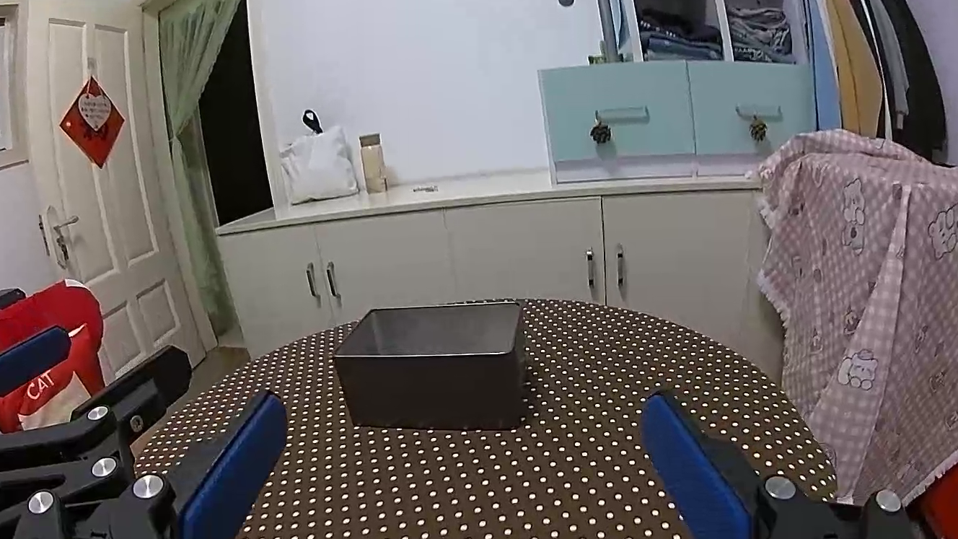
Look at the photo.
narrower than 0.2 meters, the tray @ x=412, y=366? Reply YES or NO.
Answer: YES
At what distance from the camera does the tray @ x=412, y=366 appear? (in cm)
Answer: 32.0 centimeters
